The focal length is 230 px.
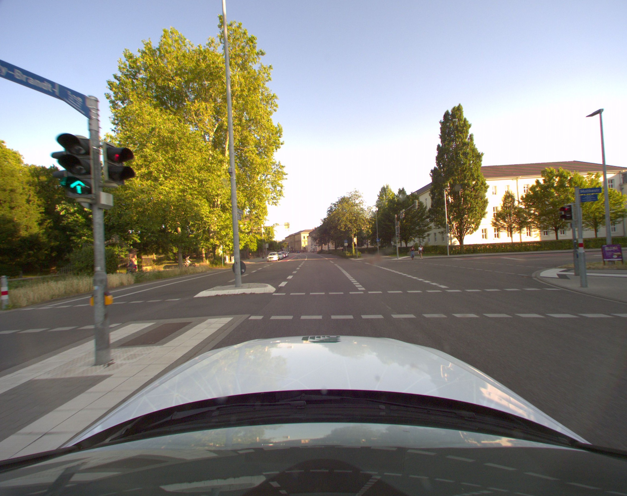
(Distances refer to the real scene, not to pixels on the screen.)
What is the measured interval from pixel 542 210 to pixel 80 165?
150 ft

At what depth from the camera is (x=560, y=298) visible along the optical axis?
6718 mm

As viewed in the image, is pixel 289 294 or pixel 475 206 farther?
pixel 475 206

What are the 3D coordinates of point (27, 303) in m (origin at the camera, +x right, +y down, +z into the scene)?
(-11.53, 2.21, 9.31)

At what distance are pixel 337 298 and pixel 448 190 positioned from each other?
3619 centimetres

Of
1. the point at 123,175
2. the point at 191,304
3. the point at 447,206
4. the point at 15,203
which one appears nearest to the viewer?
the point at 123,175

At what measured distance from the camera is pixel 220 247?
31247 mm

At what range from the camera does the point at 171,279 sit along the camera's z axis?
16936mm

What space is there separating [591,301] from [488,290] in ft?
7.68

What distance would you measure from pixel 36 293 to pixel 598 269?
87.9ft

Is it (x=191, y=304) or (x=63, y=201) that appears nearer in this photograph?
(x=191, y=304)

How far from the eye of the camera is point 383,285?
982 cm

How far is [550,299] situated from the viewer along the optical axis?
21.8 ft

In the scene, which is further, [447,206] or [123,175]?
[447,206]

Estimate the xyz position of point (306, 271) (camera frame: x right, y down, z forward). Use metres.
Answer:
(-0.82, 1.74, 17.00)

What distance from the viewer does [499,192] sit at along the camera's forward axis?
147 ft

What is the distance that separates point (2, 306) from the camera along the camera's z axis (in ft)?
30.5

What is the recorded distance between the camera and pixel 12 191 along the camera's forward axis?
22.2 meters

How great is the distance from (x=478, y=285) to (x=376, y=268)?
8.46 metres

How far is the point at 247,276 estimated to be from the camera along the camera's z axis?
15.6 m

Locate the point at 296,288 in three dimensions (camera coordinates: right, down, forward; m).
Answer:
(-0.85, 1.65, 9.47)

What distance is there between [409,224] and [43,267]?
7033 centimetres

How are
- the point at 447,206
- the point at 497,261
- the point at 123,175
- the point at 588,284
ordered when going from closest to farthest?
the point at 123,175, the point at 588,284, the point at 497,261, the point at 447,206
